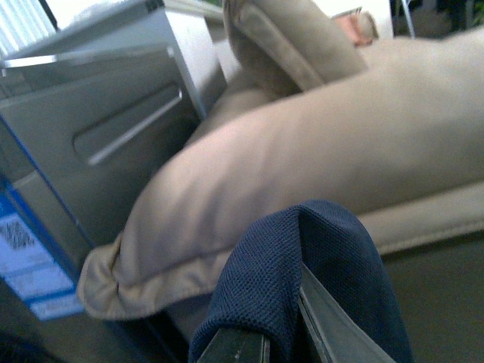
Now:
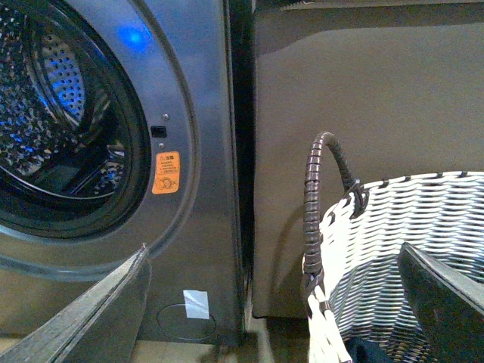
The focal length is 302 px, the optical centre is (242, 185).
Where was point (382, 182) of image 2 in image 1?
out of view
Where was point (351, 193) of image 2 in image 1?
out of view
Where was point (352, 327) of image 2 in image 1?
out of view
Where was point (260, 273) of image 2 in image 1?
out of view
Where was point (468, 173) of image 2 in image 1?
out of view
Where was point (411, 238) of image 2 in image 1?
out of view
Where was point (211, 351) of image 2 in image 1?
out of view
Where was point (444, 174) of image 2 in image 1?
out of view
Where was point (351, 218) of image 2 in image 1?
out of view
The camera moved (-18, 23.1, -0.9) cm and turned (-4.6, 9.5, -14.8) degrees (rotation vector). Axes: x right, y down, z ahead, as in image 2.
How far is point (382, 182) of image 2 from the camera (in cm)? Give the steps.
In image 1: out of view, so can't triangulate
Depth by eye: about 31.8 cm
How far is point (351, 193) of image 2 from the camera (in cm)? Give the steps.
In image 1: out of view, so can't triangulate
Depth by eye: about 29.4 cm
